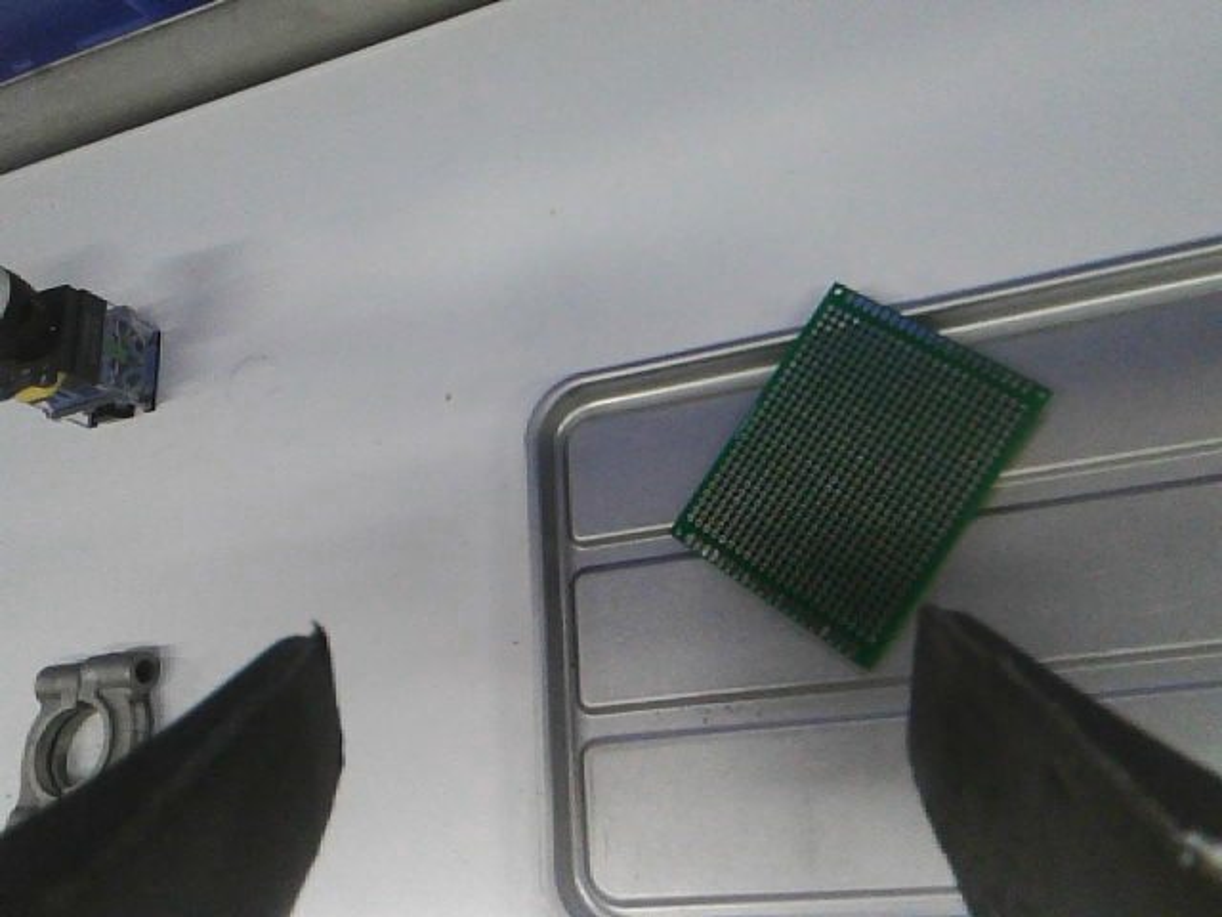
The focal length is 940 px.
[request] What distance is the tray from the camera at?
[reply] ~0.231 m
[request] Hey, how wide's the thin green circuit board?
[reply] ~0.060 m
